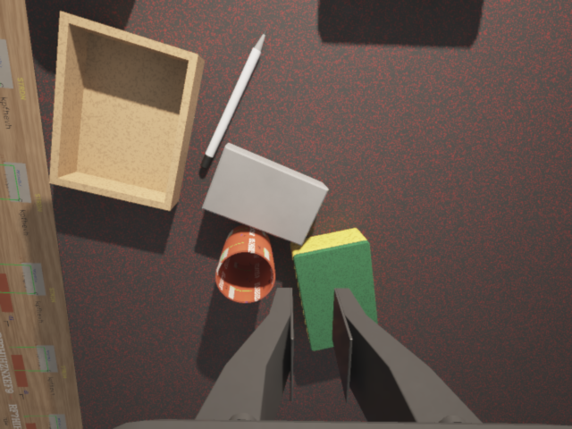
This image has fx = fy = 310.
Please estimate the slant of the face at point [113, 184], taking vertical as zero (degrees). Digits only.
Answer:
2
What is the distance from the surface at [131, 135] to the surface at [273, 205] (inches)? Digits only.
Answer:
6
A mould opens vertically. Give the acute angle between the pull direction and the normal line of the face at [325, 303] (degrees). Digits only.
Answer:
0
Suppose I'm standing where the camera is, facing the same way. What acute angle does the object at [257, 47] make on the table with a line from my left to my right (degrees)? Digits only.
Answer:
62
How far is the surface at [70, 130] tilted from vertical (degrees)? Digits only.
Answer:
0
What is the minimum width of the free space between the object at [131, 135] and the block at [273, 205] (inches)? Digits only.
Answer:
1
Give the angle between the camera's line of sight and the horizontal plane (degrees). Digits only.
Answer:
71
